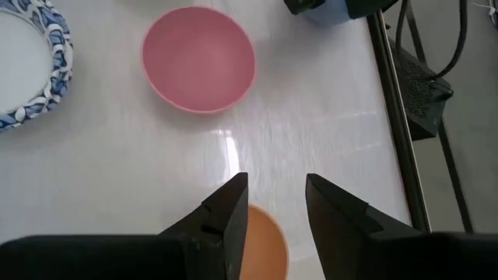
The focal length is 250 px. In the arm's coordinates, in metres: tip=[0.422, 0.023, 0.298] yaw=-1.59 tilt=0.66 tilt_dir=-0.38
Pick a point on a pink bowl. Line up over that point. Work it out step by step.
Pink bowl: at (198, 50)
Where the gripper would land: (207, 199)
Gap right in the image: about -0.031 m
Gap up in the image: about 0.226 m
Image right, in the arm's axes = (cos(yaw), sin(yaw)) = (cos(-1.59), sin(-1.59)) = (-0.019, -1.000)
Image up, in the arm's axes = (-sin(yaw), cos(yaw)) = (1.000, -0.019)
Move = gap right * image right + gap up * image up = -0.031 * (-0.019, -1.000) + 0.226 * (1.000, -0.019) = (0.227, 0.027) m
Target = tip + move = (0.422, 0.023) + (0.227, 0.027) = (0.649, 0.050) m
Distance to move = sqrt(0.227^2 + 0.027^2) = 0.229 m
Lined up before moving (within 0.02 m)? 0.229 >= 0.02, so no
